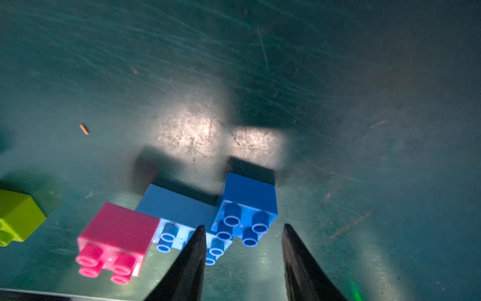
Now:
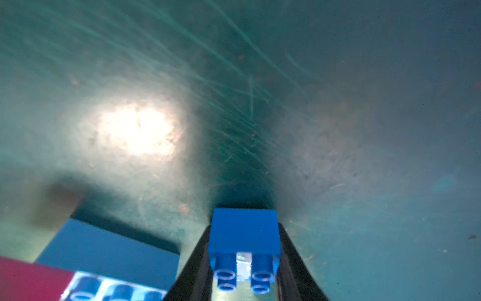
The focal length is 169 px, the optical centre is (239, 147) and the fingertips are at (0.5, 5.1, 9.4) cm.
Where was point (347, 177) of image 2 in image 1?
[389, 112]
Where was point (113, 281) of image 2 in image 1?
[186, 227]
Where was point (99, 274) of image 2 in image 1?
[175, 221]
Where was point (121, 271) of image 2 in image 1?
[188, 220]
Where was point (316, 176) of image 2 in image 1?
[349, 116]
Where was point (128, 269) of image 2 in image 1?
[192, 218]
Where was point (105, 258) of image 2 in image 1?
[177, 211]
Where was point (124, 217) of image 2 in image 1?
[186, 180]
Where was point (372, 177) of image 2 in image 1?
[423, 107]
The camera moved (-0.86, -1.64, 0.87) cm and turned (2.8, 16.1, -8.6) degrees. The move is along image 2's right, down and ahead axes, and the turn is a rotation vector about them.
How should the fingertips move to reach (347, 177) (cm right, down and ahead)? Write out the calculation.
In image 1: (389, 112)
Lens distortion: small, but non-square pixels can throw off triangulation
Depth ~ 8.5 cm
Right of the camera = (x - centre x) * depth / focal length = (347 - 239) * 8.5 / 169 = 5.4 cm
Down from the camera = (y - centre y) * depth / focal length = (177 - 147) * 8.5 / 169 = 1.5 cm
Offset = (right, down, depth) - fingertips = (5.4, 1.5, 8.5) - (0.5, 5.1, 9.4) = (4.9, -3.6, -0.9) cm
Is that point where the fingertips would close? no
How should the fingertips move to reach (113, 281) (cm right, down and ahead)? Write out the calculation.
In image 1: (186, 227)
Lens distortion: small
Without the rotation = (186, 227) rotated by (-2.8, -16.1, 8.6) degrees = (110, 237)
Parallax in y = 237 - 281 = -44 px
Pixels from centre = 237 - 147 = 90 px
Depth = (focal length * move down - pixels from centre * move ahead) / parallax = (169 * (-1.64) - 90 * 0.87) / (-44) = (-277.16 - 78.3) / (-44) = -355.46 / (-44) = 8.1 cm
Right of the camera ~ -6.0 cm
Down from the camera ~ 6.0 cm
Offset = (right, down, depth) - fingertips = (-6.0, 6.0, 8.1) - (0.5, 5.1, 9.4) = (-6.5, 0.9, -1.3) cm
Is that point where the fingertips would close? no
